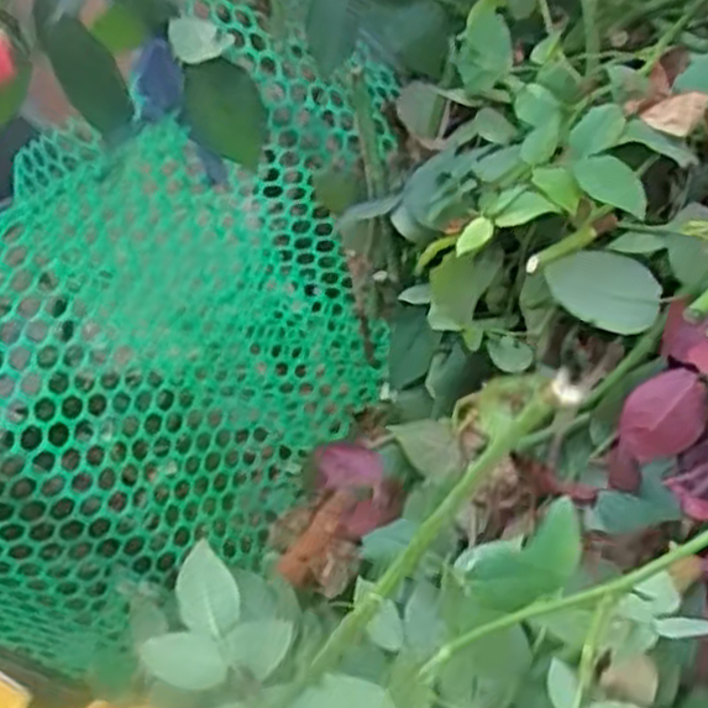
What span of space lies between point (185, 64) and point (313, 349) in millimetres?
246

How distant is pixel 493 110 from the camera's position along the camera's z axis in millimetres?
558

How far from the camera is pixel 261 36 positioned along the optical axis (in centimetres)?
55.6

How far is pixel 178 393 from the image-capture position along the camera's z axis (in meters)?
0.619

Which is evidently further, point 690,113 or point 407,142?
point 407,142

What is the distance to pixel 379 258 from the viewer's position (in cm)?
59.9

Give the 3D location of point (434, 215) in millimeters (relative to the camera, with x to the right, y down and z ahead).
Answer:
(44, -76, 511)

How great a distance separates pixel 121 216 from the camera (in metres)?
0.572

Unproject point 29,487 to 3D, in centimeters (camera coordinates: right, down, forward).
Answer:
(-17.8, 7.3, 54.8)

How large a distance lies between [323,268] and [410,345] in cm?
10.4

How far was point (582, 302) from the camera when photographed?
0.449 meters

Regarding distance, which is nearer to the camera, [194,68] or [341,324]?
[194,68]

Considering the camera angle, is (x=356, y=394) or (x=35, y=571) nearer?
(x=35, y=571)

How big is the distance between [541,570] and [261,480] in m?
0.348

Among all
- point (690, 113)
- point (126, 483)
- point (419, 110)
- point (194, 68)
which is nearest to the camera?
point (690, 113)

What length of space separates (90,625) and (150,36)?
0.353m

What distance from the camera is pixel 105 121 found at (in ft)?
1.614

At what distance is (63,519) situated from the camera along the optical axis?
56.6 centimetres

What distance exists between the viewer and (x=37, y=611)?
1.992 ft

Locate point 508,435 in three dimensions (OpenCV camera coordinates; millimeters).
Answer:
(82, 43, 497)

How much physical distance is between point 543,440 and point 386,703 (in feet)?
0.631

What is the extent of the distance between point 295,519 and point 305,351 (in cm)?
12.1

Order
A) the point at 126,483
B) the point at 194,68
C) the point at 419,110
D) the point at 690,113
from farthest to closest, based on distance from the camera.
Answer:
the point at 419,110 → the point at 126,483 → the point at 194,68 → the point at 690,113
